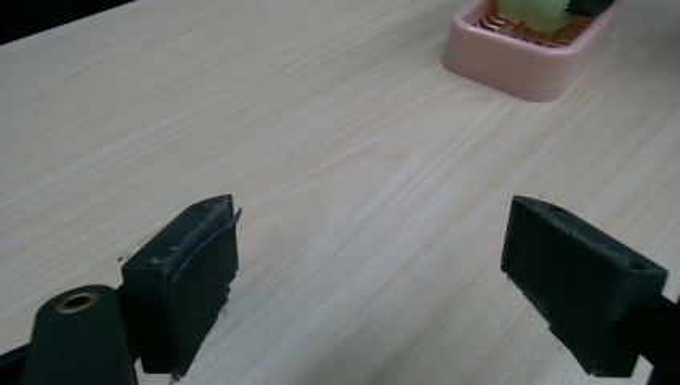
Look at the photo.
[request] How far away does the surface at (225, 124) sit from the point where this was shot, in inches? Digits only.
[reply] 9.2
[request] In the actual world, the surface at (217, 39) is how far from the surface at (148, 324), in inches? Digits only.
[reply] 11.6
[request] I need the actual distance from the surface at (214, 212) to the surface at (380, 212), not the on-screen one. In inches, please. Digits only.
[reply] 4.4
[request] If you stretched a string from the surface at (250, 310) straight to the surface at (225, 124), how long would it be, in inches? Digits only.
[reply] 5.2
[request] which one is more distant the surface at (214, 212) or the surface at (217, 39)
[reply] surface at (217, 39)
[request] Can you tell if the surface at (380, 212) is closer to the camera than the surface at (148, 324)?
[reply] Nope.
[request] How far back is the surface at (250, 310) relative to the surface at (592, 350), as seen by the camera, in inches? Digits only.
[reply] 3.3
